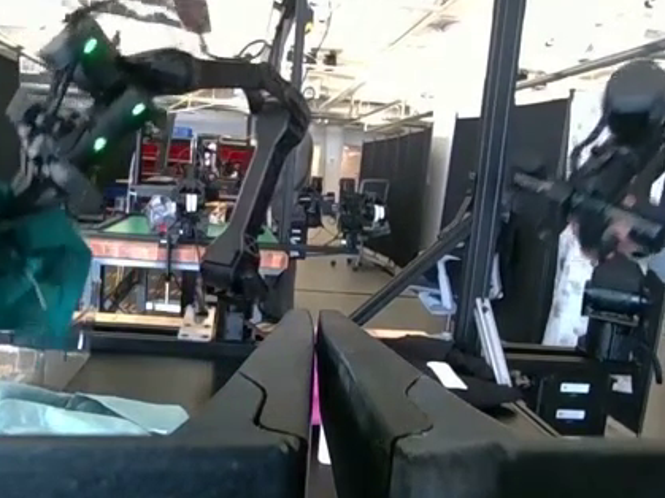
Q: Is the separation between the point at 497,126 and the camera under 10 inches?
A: No.
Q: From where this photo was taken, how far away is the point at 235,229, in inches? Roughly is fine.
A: Approximately 29 inches.
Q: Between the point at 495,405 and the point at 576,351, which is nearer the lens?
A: The point at 495,405 is closest.
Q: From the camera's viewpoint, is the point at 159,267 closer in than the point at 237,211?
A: No.
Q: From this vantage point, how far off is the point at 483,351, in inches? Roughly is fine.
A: Looks like 30 inches.
